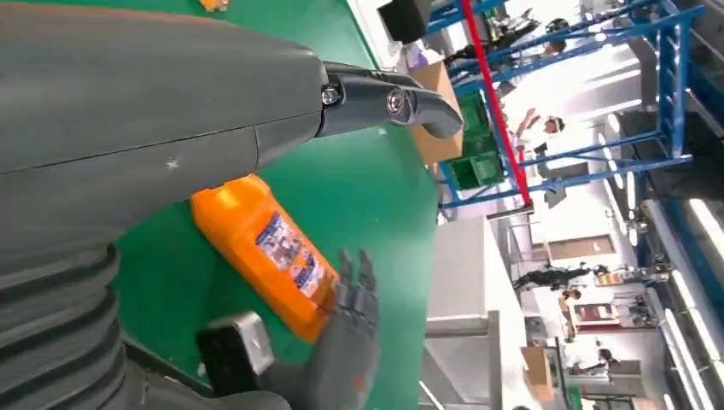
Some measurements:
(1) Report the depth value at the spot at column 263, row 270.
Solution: around 37.7 centimetres
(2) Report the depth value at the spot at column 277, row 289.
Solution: around 38.9 centimetres
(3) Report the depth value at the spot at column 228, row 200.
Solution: around 35.0 centimetres
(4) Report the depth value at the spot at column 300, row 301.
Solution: around 40.5 centimetres
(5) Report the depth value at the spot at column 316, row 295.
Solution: around 42.1 centimetres
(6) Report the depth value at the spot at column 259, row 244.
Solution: around 36.9 centimetres
